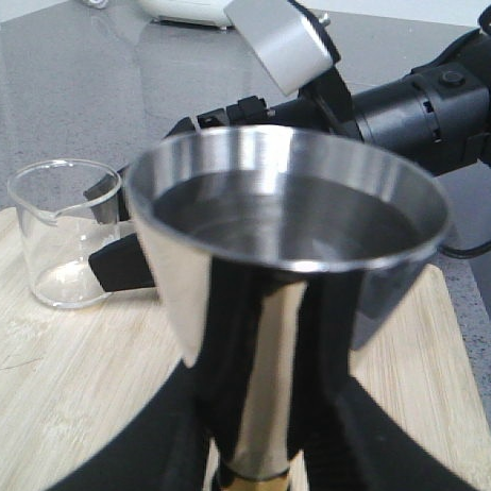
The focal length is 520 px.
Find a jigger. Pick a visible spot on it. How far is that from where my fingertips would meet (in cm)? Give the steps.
Where the fingertips would meet: pixel (260, 382), depth ≈ 11.6 cm
Jigger: pixel (286, 238), depth ≈ 9.6 cm
Ahead = object depth − fingertip depth = 9.6 − 11.6 = -2.0 cm
Right of the fingertips ≈ 0.5 cm
Down from the fingertips ≈ -3.2 cm
Total distance = √(ahead² + right² + down²) = √((-2.0)² + 0.5² + (-3.2)²) = 3.8 cm
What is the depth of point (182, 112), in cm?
57.1
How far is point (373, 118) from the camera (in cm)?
25.8
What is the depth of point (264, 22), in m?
0.21
